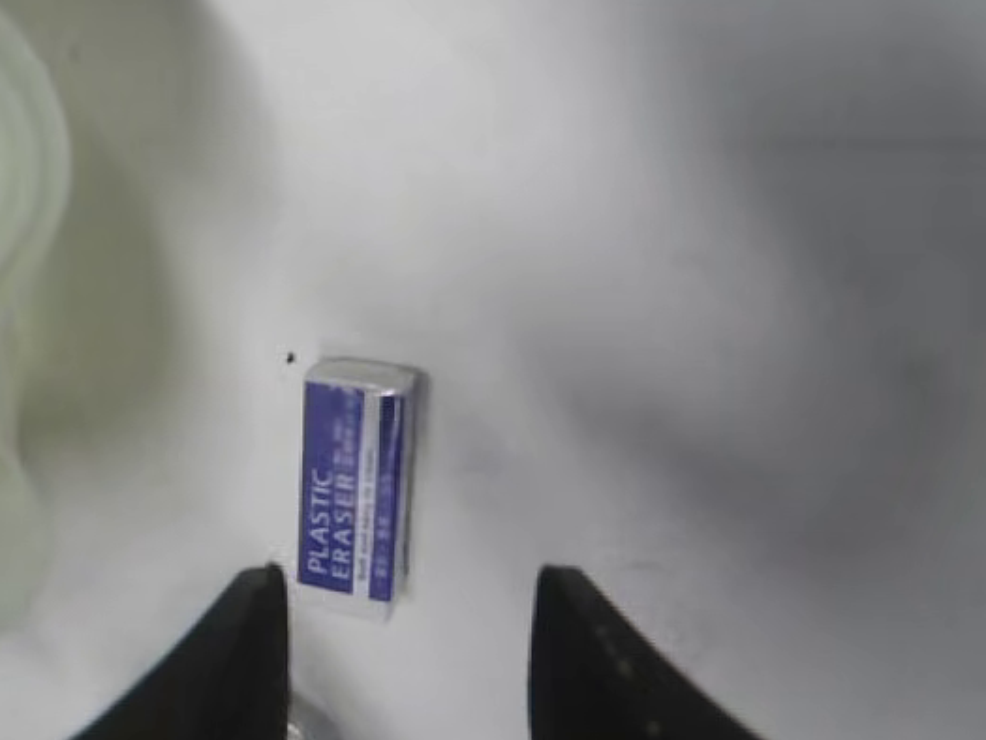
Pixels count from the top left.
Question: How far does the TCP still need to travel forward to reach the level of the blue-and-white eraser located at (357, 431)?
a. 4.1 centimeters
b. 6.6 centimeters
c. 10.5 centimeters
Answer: b

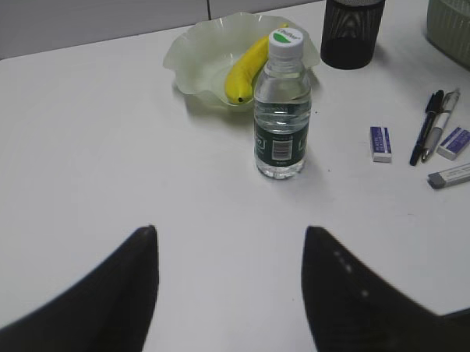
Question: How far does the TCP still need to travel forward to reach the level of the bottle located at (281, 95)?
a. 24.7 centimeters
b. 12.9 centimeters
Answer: a

